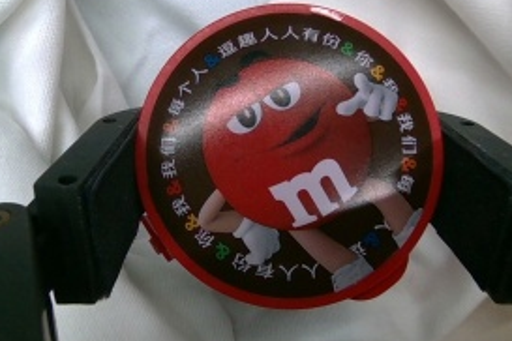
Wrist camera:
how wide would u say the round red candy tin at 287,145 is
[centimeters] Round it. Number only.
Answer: 7
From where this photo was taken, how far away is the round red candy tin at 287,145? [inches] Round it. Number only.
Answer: 3
